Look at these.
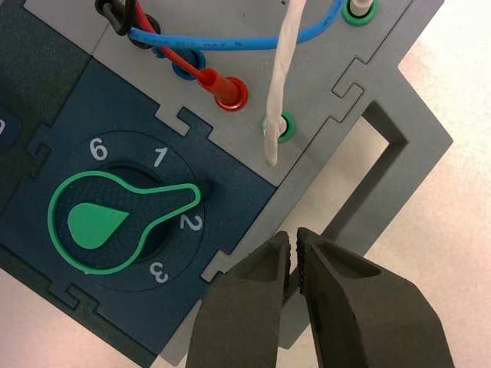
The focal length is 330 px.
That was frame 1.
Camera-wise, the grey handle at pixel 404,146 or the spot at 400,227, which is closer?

I'd say the grey handle at pixel 404,146.

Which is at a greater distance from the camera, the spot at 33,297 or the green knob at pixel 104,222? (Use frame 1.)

The spot at 33,297, it's more distant.

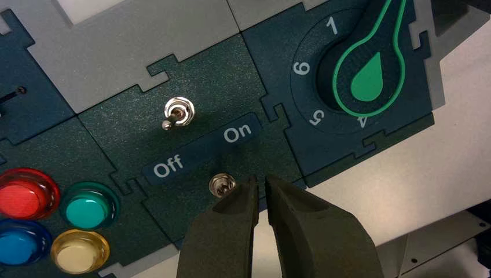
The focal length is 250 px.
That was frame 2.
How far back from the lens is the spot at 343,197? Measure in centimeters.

That's 28.8 cm.

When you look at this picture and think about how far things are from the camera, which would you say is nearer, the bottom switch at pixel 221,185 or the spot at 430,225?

The bottom switch at pixel 221,185 is closer to the camera.

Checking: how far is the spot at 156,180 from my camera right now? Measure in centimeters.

Roughly 15.1 cm.

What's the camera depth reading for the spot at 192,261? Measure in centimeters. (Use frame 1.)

Depth: 14.9 cm.

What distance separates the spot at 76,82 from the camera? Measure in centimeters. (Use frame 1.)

About 14.9 cm from the camera.

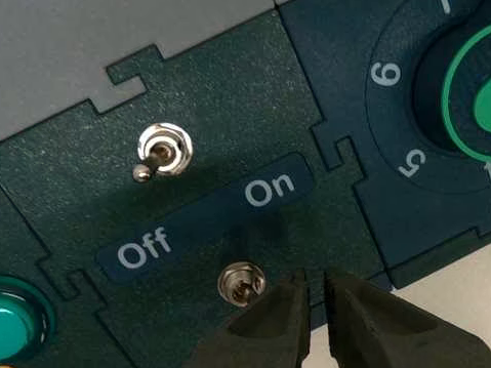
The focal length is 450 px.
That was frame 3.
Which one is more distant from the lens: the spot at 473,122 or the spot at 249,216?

The spot at 249,216, by depth.

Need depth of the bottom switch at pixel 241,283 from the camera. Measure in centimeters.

Roughly 15.3 cm from the viewpoint.

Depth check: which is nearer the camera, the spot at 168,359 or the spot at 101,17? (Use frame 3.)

The spot at 101,17 is in front.

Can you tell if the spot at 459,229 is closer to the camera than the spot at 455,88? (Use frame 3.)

No.

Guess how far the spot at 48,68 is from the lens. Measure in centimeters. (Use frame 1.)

Depth: 15.0 cm.

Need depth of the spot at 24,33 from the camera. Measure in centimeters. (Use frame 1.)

That's 15.0 cm.

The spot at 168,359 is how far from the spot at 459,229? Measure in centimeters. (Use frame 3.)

Straight line: 11.8 cm.

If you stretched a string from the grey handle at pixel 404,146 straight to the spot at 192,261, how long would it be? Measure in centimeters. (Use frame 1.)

~10.4 cm

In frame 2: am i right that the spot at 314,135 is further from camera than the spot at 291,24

Yes.

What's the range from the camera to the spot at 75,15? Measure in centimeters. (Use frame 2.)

Maybe 11.9 cm.

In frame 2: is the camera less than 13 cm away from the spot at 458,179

No.

